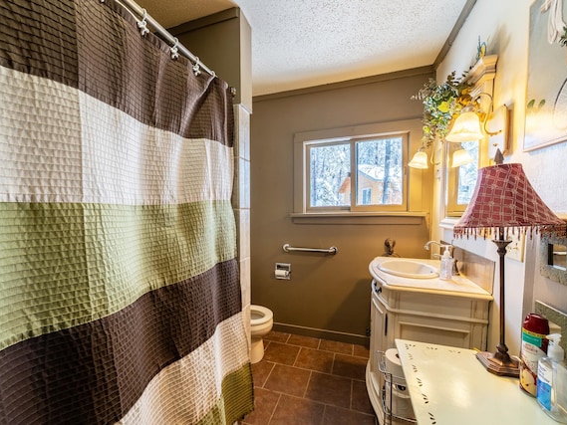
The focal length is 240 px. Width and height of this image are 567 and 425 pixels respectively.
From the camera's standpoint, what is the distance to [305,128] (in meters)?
2.29

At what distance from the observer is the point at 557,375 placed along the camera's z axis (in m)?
0.64

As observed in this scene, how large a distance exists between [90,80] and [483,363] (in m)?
1.47

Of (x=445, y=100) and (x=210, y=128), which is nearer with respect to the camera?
(x=210, y=128)

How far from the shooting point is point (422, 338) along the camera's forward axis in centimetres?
128

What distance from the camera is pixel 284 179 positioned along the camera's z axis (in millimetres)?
2361

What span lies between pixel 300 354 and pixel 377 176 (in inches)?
65.3

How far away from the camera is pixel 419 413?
665mm

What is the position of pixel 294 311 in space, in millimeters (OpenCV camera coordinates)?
(100, 951, 2348)

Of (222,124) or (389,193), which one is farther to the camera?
(389,193)

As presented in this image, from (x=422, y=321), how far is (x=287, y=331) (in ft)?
4.68

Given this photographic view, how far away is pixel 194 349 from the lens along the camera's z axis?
919 millimetres

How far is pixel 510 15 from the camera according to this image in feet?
3.46

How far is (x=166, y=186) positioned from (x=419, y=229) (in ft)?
6.38

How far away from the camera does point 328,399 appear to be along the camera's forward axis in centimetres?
157

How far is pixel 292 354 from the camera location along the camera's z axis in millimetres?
2034

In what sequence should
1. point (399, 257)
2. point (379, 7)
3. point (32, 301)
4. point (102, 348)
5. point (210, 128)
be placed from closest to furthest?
point (32, 301)
point (102, 348)
point (210, 128)
point (379, 7)
point (399, 257)

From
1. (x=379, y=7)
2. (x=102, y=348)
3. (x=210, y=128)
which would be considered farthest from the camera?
(x=379, y=7)

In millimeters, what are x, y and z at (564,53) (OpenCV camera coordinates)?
(818, -466, 755)

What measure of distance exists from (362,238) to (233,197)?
1.31m

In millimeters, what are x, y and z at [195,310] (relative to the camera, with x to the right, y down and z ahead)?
(-346, 382, 931)

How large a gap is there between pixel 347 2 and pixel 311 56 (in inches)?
19.3

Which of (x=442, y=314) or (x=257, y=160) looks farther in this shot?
(x=257, y=160)
